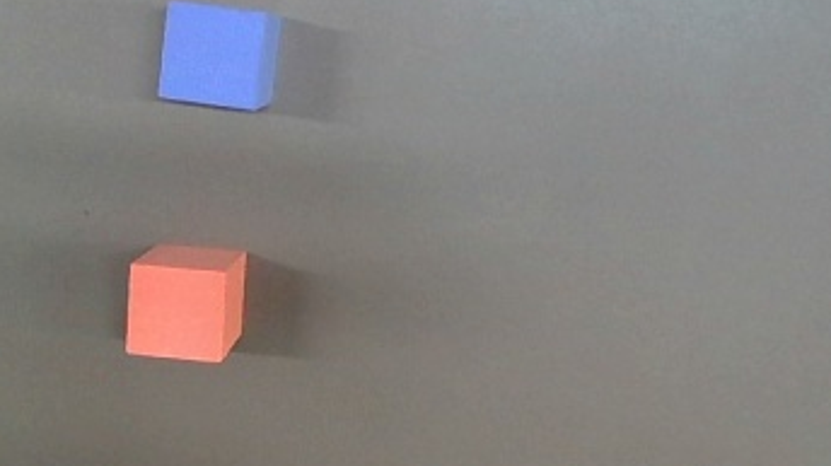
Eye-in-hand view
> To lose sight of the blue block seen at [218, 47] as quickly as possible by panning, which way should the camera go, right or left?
Right.
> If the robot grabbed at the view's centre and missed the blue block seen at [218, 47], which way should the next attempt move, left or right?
Left.
